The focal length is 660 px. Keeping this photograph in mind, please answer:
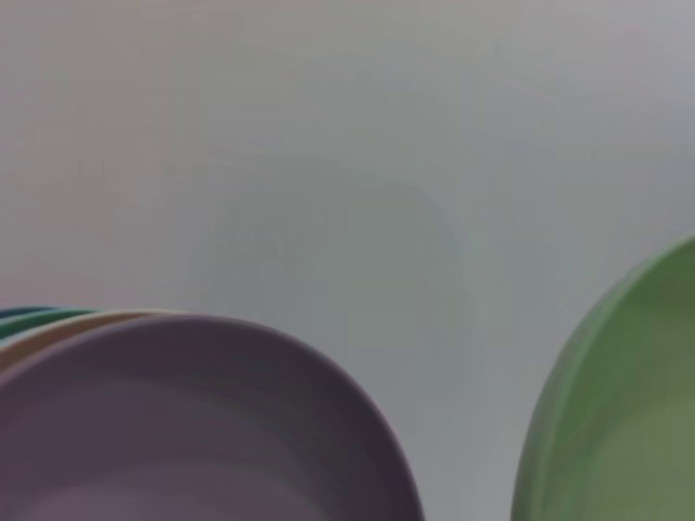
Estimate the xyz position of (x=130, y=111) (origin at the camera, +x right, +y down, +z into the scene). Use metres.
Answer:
(-0.130, -0.095, 0.415)

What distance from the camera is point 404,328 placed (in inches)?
18.74

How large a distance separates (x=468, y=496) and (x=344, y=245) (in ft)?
0.672

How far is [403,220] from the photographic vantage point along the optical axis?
1.575 ft

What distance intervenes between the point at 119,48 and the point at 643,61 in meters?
0.408

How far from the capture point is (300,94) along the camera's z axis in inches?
17.92

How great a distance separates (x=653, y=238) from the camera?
0.543m

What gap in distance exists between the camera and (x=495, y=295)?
0.501m

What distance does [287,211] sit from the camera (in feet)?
1.481

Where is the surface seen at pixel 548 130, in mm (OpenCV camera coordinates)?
(163, -104, 519)

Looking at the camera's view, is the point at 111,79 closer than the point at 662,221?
Yes

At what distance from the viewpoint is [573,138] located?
0.525 meters

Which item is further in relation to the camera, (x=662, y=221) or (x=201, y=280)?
(x=662, y=221)

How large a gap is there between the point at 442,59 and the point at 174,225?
231 millimetres

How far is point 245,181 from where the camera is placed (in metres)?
0.442

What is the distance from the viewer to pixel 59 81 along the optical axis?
39.8cm

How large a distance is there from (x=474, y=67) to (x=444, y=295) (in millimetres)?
173

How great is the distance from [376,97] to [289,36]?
0.241 feet

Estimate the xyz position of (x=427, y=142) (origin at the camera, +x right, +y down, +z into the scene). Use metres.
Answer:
(0.064, -0.089, 0.487)

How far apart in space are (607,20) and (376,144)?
22.8 centimetres
